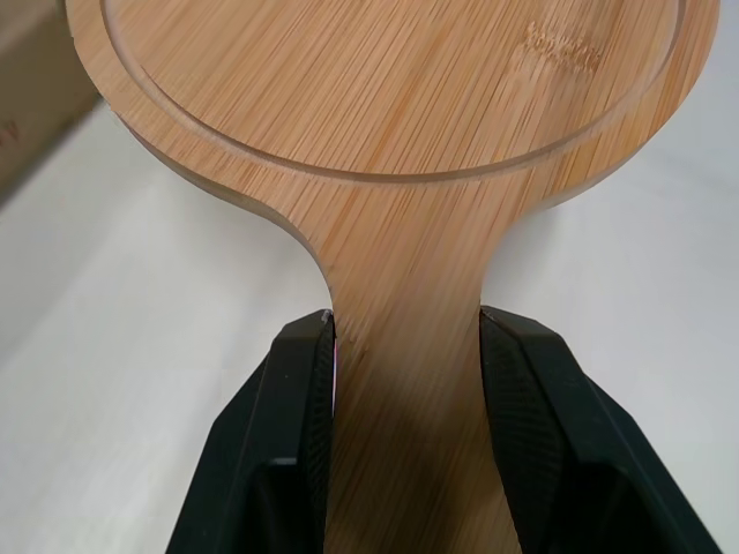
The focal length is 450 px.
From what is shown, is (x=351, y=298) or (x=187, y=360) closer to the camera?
(x=351, y=298)

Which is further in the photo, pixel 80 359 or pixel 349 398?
pixel 80 359

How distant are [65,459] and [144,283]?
0.222ft

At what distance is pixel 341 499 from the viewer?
3.32 inches

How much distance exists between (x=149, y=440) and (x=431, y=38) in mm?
159

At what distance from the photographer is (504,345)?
0.264 feet

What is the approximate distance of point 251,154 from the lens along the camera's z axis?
112 millimetres

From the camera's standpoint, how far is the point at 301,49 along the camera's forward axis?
0.404ft

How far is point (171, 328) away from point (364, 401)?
0.114 m

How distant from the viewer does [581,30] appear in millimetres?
124

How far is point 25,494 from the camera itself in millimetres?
147

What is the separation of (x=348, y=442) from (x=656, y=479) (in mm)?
51

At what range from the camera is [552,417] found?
62 mm

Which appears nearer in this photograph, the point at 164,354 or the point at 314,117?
the point at 314,117

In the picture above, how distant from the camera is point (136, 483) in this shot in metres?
0.153

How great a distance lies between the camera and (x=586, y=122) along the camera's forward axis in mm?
114

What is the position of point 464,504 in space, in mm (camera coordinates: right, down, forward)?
(18, 43, 85)

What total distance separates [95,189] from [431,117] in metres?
0.157

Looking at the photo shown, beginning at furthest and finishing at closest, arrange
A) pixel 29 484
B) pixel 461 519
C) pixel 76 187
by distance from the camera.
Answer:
pixel 76 187
pixel 29 484
pixel 461 519

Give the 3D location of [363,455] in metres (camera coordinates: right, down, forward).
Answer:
(-0.001, 0.034, 0.087)

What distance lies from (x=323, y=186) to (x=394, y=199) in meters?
0.017

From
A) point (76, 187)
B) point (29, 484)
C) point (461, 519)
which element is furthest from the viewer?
point (76, 187)

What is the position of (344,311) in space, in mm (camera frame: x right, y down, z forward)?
(-5, 7, 97)
